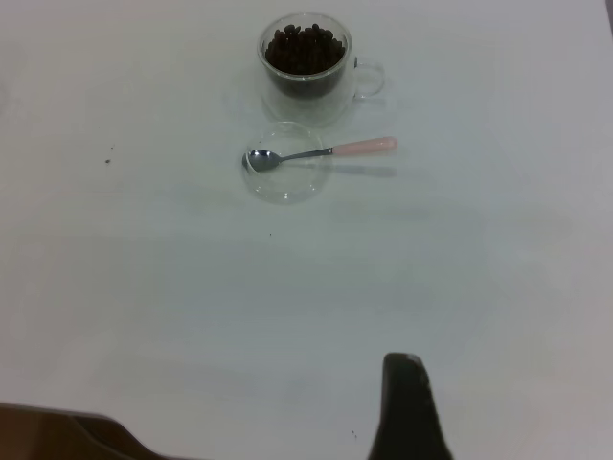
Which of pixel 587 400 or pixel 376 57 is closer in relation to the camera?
pixel 587 400

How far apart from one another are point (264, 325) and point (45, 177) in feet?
0.866

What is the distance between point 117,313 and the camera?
1.637ft

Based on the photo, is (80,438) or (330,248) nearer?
(80,438)

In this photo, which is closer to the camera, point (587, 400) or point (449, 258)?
point (587, 400)

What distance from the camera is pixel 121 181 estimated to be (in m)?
0.562

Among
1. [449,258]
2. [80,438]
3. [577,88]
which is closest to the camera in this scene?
[80,438]

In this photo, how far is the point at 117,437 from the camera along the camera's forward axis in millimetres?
451

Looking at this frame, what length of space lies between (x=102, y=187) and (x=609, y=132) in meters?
0.491

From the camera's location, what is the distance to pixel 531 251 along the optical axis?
0.514 m

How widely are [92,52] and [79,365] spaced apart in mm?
351

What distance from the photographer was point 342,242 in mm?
524

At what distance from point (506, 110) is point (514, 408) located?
0.295 m

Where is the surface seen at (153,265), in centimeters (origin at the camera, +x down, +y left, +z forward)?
(2.7, 13.2, 51.9)

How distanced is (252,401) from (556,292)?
0.882 ft

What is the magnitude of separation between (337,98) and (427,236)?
180 mm

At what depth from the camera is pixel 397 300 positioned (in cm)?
49.6

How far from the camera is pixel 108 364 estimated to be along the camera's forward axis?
1.569 ft

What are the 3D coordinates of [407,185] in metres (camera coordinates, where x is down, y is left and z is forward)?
(-0.047, -0.100, 0.550)

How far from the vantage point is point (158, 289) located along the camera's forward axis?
508mm

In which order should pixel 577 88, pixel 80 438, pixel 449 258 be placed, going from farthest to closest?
pixel 577 88 → pixel 449 258 → pixel 80 438

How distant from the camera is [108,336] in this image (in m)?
0.489

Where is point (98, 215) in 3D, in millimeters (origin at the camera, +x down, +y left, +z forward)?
(-19, 189, 545)
